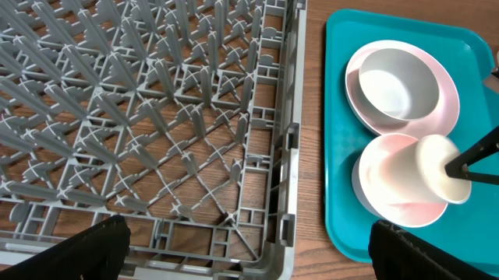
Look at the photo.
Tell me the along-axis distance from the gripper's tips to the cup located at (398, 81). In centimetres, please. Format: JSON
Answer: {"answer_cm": 34.5}
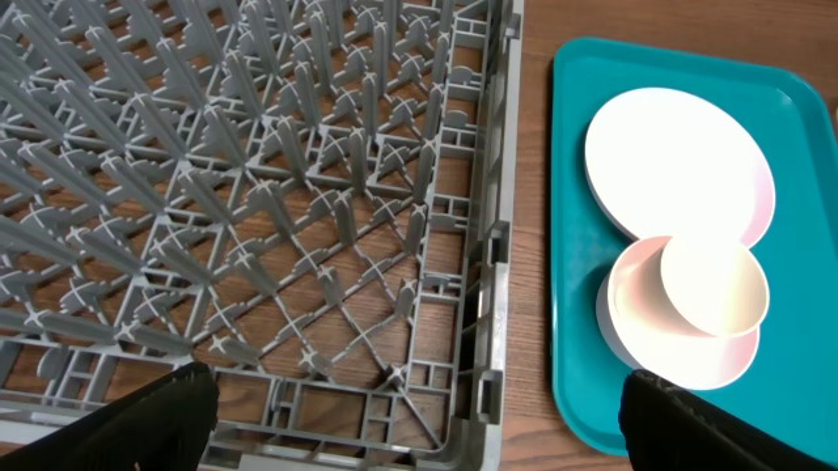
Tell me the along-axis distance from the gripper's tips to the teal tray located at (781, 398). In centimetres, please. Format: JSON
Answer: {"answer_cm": 18.8}
